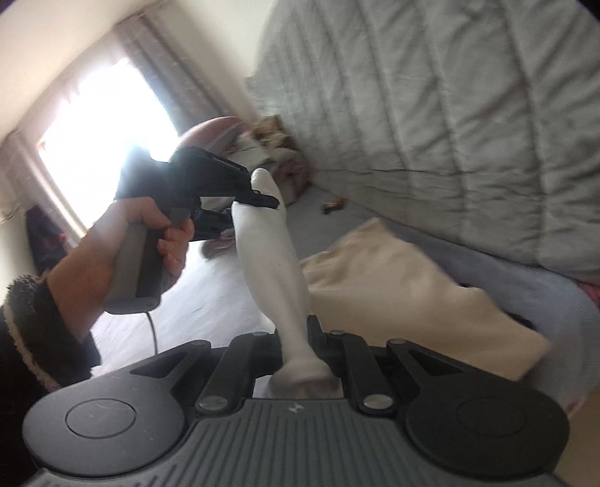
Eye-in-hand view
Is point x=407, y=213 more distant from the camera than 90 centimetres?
no
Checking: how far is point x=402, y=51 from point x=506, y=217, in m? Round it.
approximately 0.28 metres
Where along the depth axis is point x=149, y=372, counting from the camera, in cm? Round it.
approximately 7 centimetres
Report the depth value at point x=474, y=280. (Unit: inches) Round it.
approximately 13 inches
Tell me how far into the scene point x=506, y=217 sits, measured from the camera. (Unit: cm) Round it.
approximately 28 centimetres
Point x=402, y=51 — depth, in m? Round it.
approximately 0.32 metres
